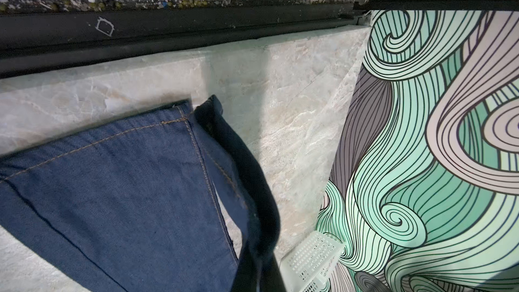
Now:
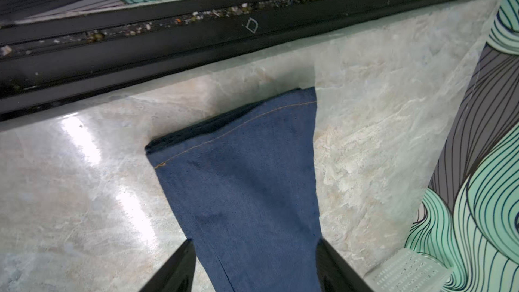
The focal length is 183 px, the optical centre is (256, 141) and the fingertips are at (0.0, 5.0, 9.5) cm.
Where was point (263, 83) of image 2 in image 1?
[112, 101]
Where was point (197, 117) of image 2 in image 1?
[2, 145]
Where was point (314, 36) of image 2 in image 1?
[180, 51]
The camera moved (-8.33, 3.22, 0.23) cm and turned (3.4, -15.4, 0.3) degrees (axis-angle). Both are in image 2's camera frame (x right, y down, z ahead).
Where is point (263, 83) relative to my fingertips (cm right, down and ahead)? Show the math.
Match in image 1: (112, 101)
Lens distortion: small
With the camera's turn undone = (112, 101) rotated by (-3.4, 15.4, -0.3) degrees = (180, 118)
Shift in x = 180 − 263 = -83 px
Pixels from centre = 180 − 256 = -76 px
Depth = (focal length × move right − pixels from centre × move ahead) ÷ shift = (183 × (-8.33) − (-76) × 0.23) ÷ (-83) = (-1524.39 − (-17.48)) ÷ (-83) = -1506.91 ÷ (-83) = 18.2 cm
Right of the camera ≈ 0.7 cm
Down from the camera ≈ -5.4 cm
From the fingertips = (right, down, depth) − fingertips = (0.7, -5.4, 18.2) − (0.0, 5.0, 9.5) = (0.7, -10.4, 8.7) cm
Would the fingertips close on that exact spot? no
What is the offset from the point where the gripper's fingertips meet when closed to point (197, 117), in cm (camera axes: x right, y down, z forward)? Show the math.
Match in image 1: (2, 145)
Lens distortion: small
With the camera's turn undone = (2, 145) rotated by (-3.4, 15.4, -0.3) degrees = (108, 154)
Shift in x = 108 − 197 = -89 px
Pixels from centre = 108 − 256 = -148 px
Depth = (focal length × move right − pixels from centre × move ahead) ÷ shift = (183 × (-8.33) − (-148) × 0.23) ÷ (-89) = (-1524.39 − (-34.04)) ÷ (-89) = -1490.35 ÷ (-89) = 16.7 cm
Right of the camera ≈ -5.3 cm
Down from the camera ≈ -2.0 cm
From the fingertips = (right, down, depth) − fingertips = (-5.3, -2.0, 16.7) − (0.0, 5.0, 9.5) = (-5.3, -7.0, 7.2) cm
Would the fingertips close on that exact spot? no
